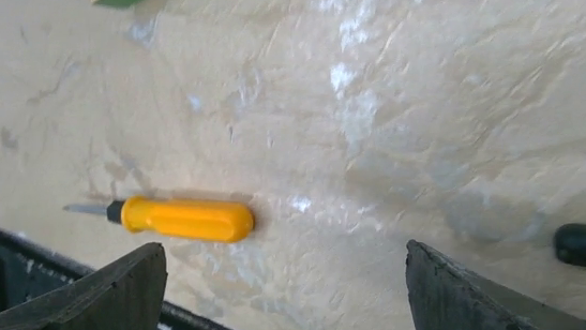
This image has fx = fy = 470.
(1) How wide is the yellow handle at <209, 221>, for grasping purposes?
Solution: 1.6 centimeters.
